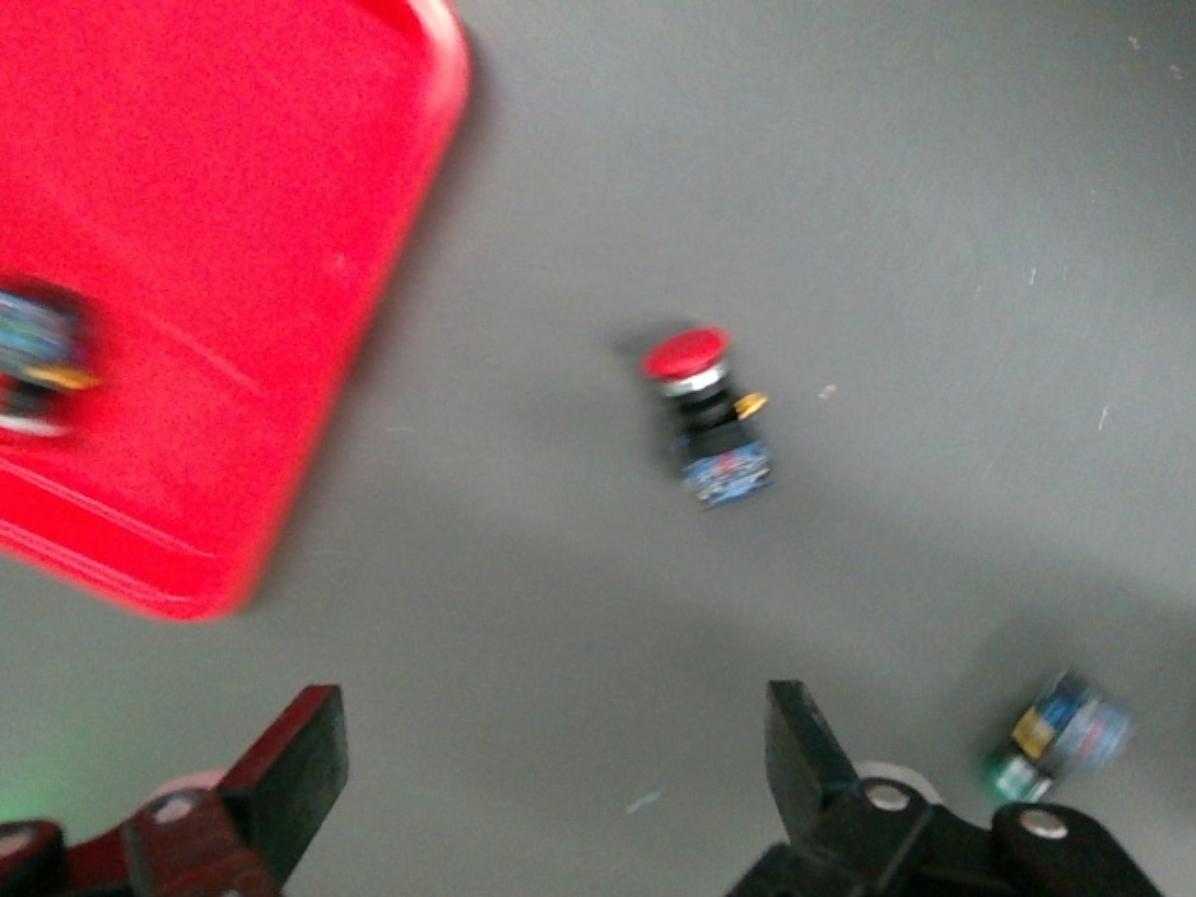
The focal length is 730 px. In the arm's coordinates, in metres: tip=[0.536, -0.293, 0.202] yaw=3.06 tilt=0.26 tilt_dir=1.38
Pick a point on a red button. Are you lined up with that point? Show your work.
Red button: at (705, 413)
Where the gripper would land: (593, 439)
Offset right in the picture ≈ 0.052 m
Offset up in the picture ≈ 0.020 m
Picture right, in the arm's axes = (cos(yaw), sin(yaw)) = (cos(3.06), sin(3.06)) = (-0.997, 0.082)
Picture up, in the arm's axes = (-sin(yaw), cos(yaw)) = (-0.082, -0.997)
Move = offset right * picture right + offset up * picture up = 0.052 * (-0.997, 0.082) + 0.020 * (-0.082, -0.997) = (-0.053, -0.016) m
Target = tip + move = (0.536, -0.293) + (-0.053, -0.016) = (0.483, -0.309) m
Distance to move = sqrt((-0.053)^2 + (-0.016)^2) = 0.055 m
Lined up (within 0.02 m)? 0.055 >= 0.02, so no
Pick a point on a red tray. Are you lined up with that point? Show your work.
Red tray: at (225, 206)
Where the gripper would land: (593, 439)
Offset right in the picture ≈ -0.162 m
Offset up in the picture ≈ 0.114 m
Picture right, in the arm's axes = (cos(yaw), sin(yaw)) = (cos(3.06), sin(3.06)) = (-0.997, 0.082)
Picture up, in the arm's axes = (-sin(yaw), cos(yaw)) = (-0.082, -0.997)
Move = offset right * picture right + offset up * picture up = -0.162 * (-0.997, 0.082) + 0.114 * (-0.082, -0.997) = (0.152, -0.127) m
Target = tip + move = (0.536, -0.293) + (0.152, -0.127) = (0.688, -0.420) m
Distance to move = sqrt(0.152^2 + (-0.127)^2) = 0.198 m
Lined up (within 0.02 m)? 0.198 >= 0.02, so no
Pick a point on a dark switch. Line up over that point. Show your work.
Dark switch: at (38, 354)
Where the gripper would land: (593, 439)
Offset right in the picture ≈ -0.248 m
Offset up in the picture ≈ 0.053 m
Picture right, in the arm's axes = (cos(yaw), sin(yaw)) = (cos(3.06), sin(3.06)) = (-0.997, 0.082)
Picture up, in the arm's axes = (-sin(yaw), cos(yaw)) = (-0.082, -0.997)
Move = offset right * picture right + offset up * picture up = -0.248 * (-0.997, 0.082) + 0.053 * (-0.082, -0.997) = (0.243, -0.073) m
Target = tip + move = (0.536, -0.293) + (0.243, -0.073) = (0.779, -0.366) m
Distance to move = sqrt(0.243^2 + (-0.073)^2) = 0.254 m
Lined up before the move (within 0.02 m)? 0.254 >= 0.02, so no
